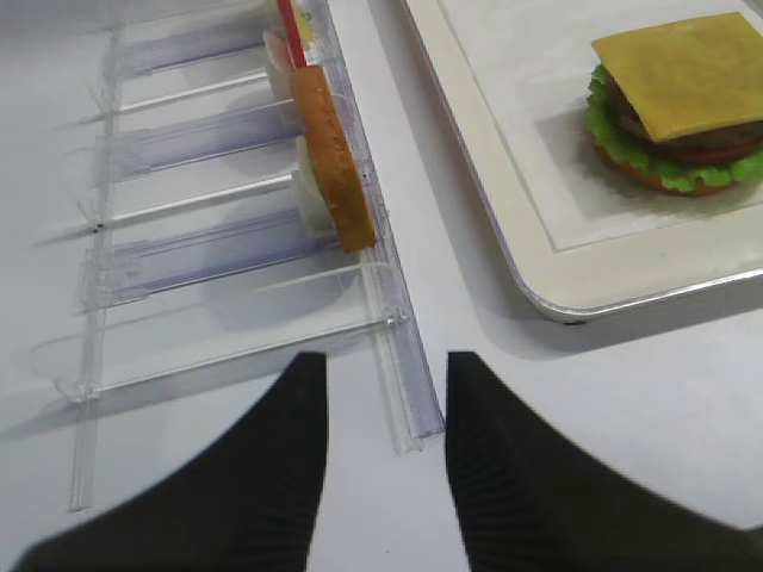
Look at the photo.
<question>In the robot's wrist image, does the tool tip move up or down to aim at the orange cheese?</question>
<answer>up</answer>
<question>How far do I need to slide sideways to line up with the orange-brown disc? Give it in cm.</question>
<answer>left by 2.1</answer>
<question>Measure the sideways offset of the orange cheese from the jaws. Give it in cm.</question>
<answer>right by 16.5</answer>
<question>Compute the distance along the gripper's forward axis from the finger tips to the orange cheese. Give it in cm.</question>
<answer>23.0</answer>
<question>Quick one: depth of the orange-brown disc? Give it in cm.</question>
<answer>26.5</answer>
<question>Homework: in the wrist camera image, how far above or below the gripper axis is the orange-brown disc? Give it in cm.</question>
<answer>up by 1.2</answer>
